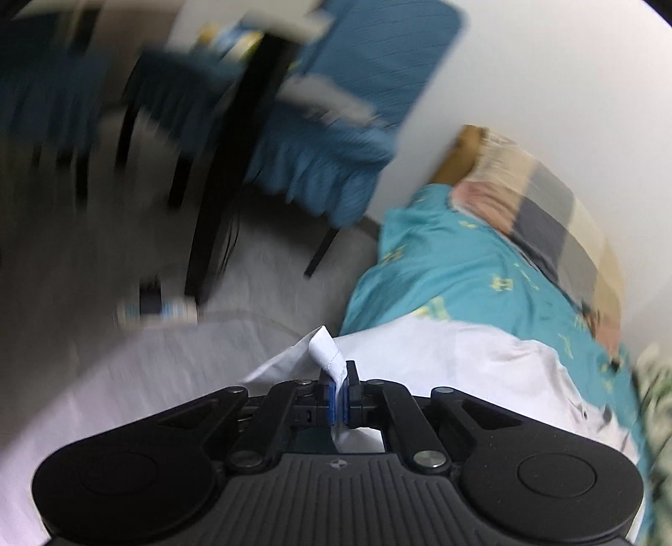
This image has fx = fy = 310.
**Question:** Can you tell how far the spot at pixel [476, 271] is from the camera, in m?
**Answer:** 0.403 m

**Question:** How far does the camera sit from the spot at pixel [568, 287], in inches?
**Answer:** 25.2 in

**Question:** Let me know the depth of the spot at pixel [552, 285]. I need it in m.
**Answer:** 0.579 m

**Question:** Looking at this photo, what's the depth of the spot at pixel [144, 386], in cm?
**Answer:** 49.5 cm

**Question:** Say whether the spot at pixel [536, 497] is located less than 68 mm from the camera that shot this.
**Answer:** Yes

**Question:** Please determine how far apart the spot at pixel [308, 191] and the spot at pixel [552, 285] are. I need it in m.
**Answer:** 0.616 m

